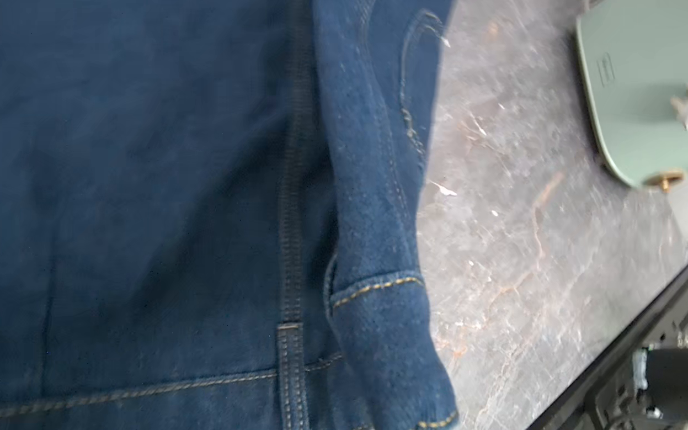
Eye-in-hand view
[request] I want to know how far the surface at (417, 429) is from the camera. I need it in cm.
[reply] 9
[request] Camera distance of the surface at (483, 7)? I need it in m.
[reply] 0.39
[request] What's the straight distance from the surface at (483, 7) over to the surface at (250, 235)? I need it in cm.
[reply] 35
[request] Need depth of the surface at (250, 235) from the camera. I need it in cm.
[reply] 20
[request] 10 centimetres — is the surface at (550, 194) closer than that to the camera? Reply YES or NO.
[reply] NO
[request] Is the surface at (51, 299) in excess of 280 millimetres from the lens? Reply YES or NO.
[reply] NO
